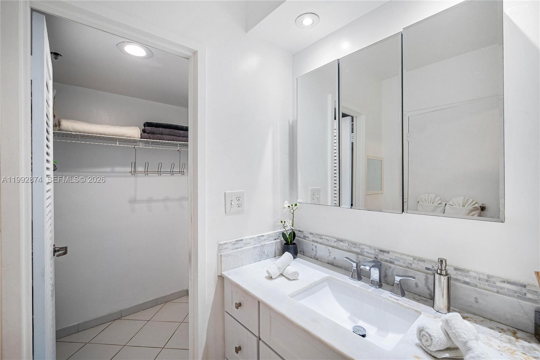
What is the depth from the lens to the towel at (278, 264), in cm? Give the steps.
Opposite edges: (268, 276), (291, 254)
Physical span across the view ≈ 17.6 cm
Span in the image = √((291 - 268)² + (276 - 254)²) = 32 px
Focal length ≈ 210 px
Distance from the camera = focal length × physical span / span in the image = 210 × 17.6 / 32 = 115.5 cm
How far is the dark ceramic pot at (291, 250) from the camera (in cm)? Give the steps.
Opposite edges: (294, 242), (294, 259)
Physical span across the view ≈ 11.3 cm
Span in the image = 259 - 242 = 17 px
Distance from the camera = focal length × physical span / span in the image = 210 × 11.3 / 17 = 139.6 cm
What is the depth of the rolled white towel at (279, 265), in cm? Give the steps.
Opposite edges: (267, 275), (291, 254)
Physical span across the view ≈ 17.7 cm
Span in the image = √((291 - 267)² + (275 - 254)²) = 32 px
Distance from the camera = focal length × physical span / span in the image = 210 × 17.7 / 32 = 116.2 cm
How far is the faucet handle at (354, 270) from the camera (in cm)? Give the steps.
Opposite edges: (348, 257), (356, 281)
Physical span across the view ≈ 13.2 cm
Span in the image = √((356 - 348)² + (281 - 257)²) = 25 px
Distance from the camera = focal length × physical span / span in the image = 210 × 13.2 / 25 = 110.9 cm
